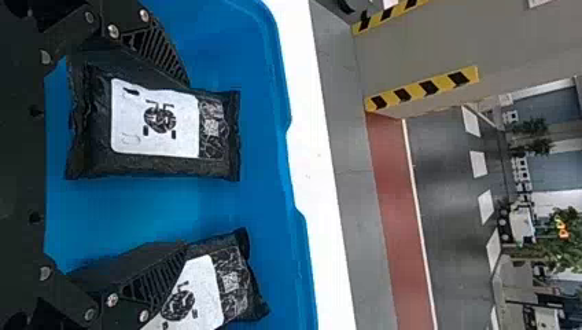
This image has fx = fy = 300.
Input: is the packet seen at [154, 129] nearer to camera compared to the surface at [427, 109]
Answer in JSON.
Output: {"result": true}
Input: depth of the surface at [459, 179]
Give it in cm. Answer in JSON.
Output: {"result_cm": 479.3}
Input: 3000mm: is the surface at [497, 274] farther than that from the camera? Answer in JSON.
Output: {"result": true}
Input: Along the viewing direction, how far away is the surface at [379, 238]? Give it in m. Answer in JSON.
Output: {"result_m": 2.230}
